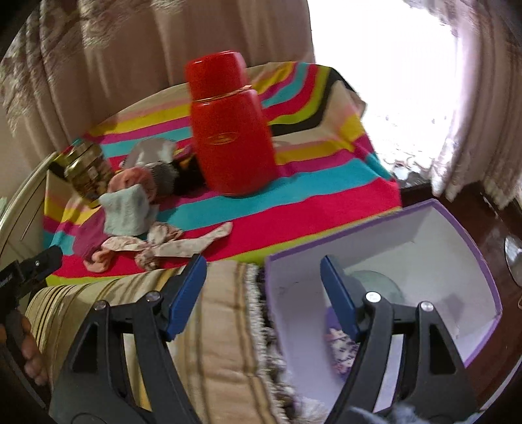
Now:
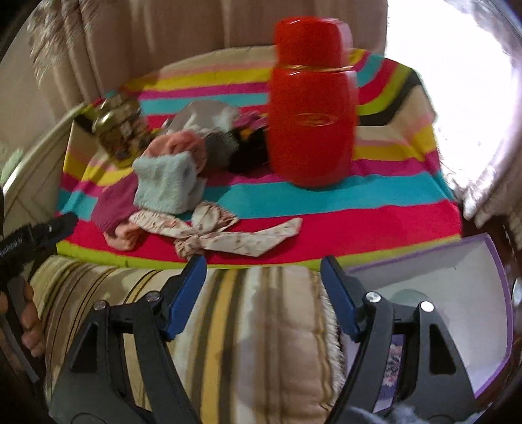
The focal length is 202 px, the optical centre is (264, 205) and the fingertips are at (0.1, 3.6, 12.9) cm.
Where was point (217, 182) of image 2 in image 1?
[167, 206]
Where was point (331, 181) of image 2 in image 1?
[257, 187]
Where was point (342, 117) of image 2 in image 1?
[251, 131]
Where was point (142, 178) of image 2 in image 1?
[107, 211]
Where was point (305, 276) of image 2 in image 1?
[229, 266]
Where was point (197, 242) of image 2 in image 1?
[150, 252]
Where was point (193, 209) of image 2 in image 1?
[148, 229]
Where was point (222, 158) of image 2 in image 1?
[168, 185]
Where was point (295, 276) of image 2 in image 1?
[219, 267]
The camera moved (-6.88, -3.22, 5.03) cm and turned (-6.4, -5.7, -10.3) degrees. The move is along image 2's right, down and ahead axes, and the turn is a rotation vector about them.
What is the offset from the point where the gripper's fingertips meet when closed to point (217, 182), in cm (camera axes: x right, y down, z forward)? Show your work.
In image 1: (167, 206)
Lens distortion: too large to triangulate
Depth by eye: about 32.9 cm
Right of the camera: about -7.8 cm
Down from the camera: about -3.9 cm
Offset = (right, down, depth) - fingertips = (-7.8, -3.9, 32.9) - (0.1, 3.6, 12.9) = (-7.9, -7.5, 20.0) cm
Between the fingers? no
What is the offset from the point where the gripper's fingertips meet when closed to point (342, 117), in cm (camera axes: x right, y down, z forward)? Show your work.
In image 1: (251, 131)
Lens distortion: too large to triangulate
Depth by eye: about 20.4 cm
Right of the camera: about 9.0 cm
Down from the camera: about -10.1 cm
Offset = (right, down, depth) - fingertips = (9.0, -10.1, 20.4) - (0.1, 3.6, 12.9) = (8.9, -13.7, 7.5) cm
Between the fingers? no
